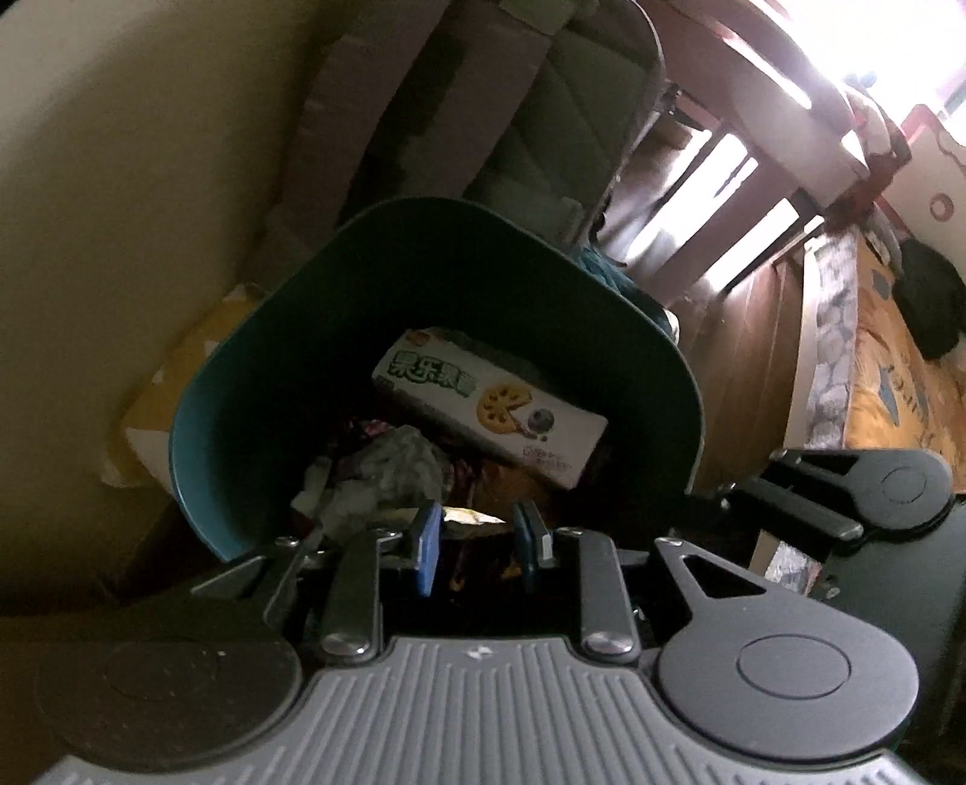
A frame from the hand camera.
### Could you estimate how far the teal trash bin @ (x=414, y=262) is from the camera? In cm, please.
~25.9 cm

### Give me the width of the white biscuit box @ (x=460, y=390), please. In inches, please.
~2.0 in

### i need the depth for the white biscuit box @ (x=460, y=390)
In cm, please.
~30.3 cm

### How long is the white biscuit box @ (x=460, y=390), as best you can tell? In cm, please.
~15.8 cm

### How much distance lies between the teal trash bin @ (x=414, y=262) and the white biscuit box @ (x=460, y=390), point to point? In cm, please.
~9.0 cm

